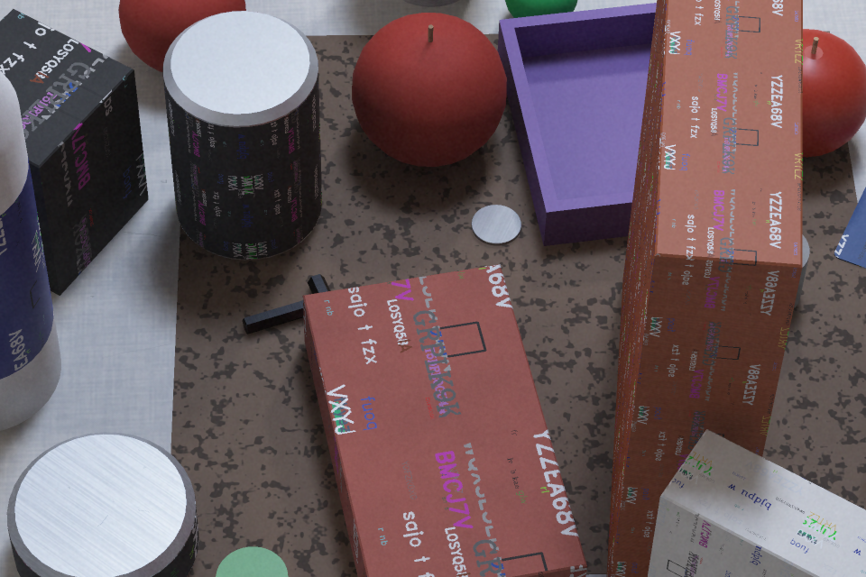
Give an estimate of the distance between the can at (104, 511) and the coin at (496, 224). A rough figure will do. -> 1ft
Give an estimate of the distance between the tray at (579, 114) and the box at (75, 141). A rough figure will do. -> 1ft
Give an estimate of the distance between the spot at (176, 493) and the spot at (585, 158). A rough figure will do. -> 1ft
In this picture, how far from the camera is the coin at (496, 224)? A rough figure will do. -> 4ft
